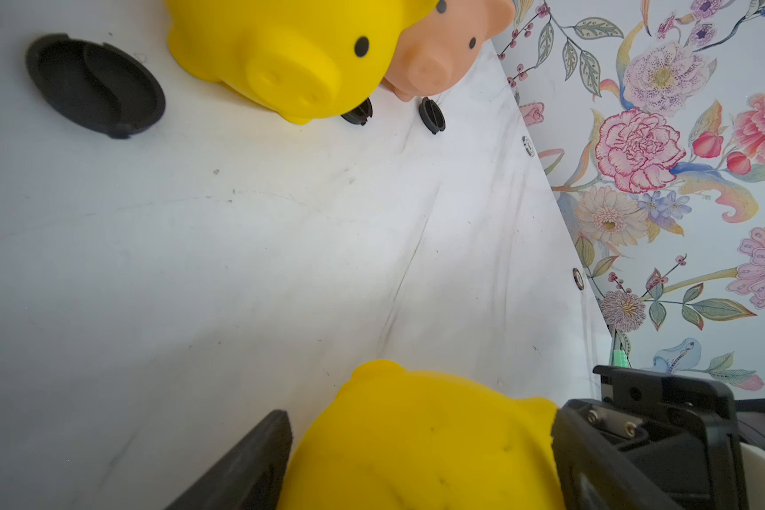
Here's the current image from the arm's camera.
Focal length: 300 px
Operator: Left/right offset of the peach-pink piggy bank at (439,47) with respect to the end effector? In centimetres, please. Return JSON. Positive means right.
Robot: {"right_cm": 1.2}
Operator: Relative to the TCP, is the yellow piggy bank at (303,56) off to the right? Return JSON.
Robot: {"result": false}
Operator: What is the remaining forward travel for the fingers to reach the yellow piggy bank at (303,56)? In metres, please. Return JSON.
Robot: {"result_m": 0.072}
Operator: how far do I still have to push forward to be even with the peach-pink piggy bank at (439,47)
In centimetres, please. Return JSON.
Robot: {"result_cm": 18.6}
